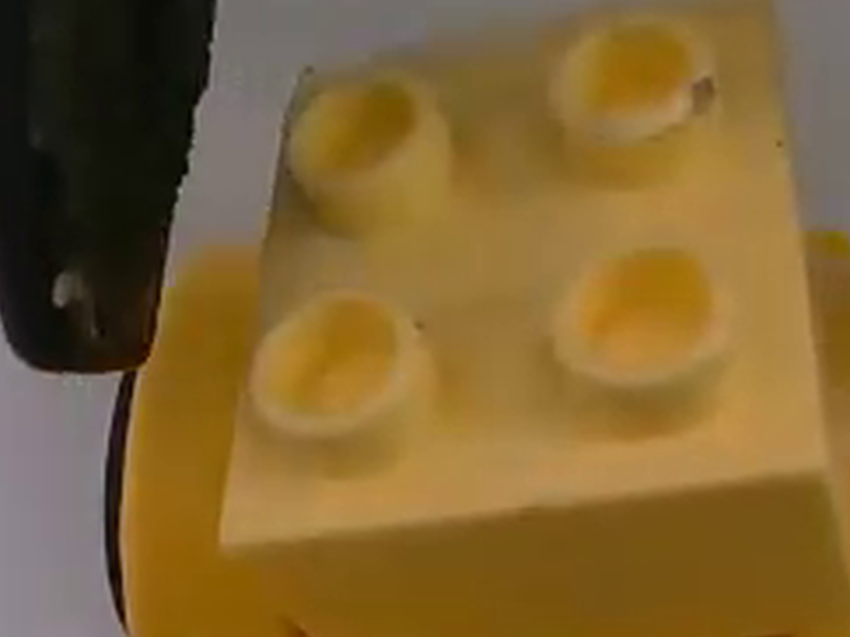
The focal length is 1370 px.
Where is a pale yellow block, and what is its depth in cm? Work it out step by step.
Position in the image: (540, 309)
Endpoints: (251, 384), (812, 301)
Span in pixels = sqrt((812 - 251)^2 + (384 - 301)^2) = 567 px
Real span ≈ 3.1 cm
Distance = focal length * real span / span in pixels = 1370 * 3.1 / 567 = 7.5 cm
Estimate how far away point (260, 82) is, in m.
0.148
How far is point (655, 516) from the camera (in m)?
0.072
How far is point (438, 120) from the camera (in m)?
0.083
